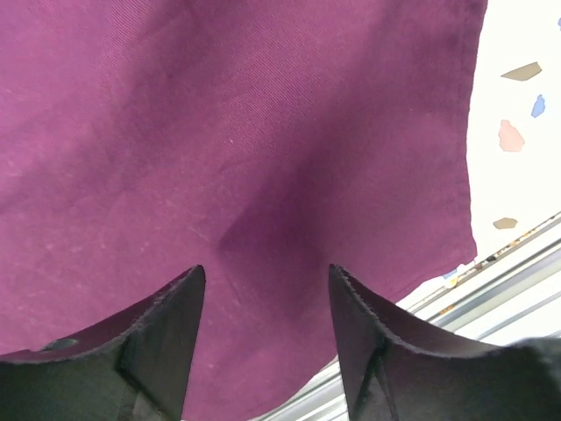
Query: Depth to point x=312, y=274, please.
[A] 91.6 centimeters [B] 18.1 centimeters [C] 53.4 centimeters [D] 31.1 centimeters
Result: [B] 18.1 centimeters
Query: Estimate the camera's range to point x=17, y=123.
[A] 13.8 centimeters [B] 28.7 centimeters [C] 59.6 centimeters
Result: [A] 13.8 centimeters
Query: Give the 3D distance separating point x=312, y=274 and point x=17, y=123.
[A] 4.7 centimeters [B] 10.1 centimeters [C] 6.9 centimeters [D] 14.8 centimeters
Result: [D] 14.8 centimeters
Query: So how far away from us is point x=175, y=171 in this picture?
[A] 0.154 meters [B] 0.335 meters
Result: [A] 0.154 meters
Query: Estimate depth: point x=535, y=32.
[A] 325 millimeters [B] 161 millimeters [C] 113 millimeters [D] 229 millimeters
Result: [B] 161 millimeters
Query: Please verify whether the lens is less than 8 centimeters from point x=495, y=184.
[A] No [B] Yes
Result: [A] No
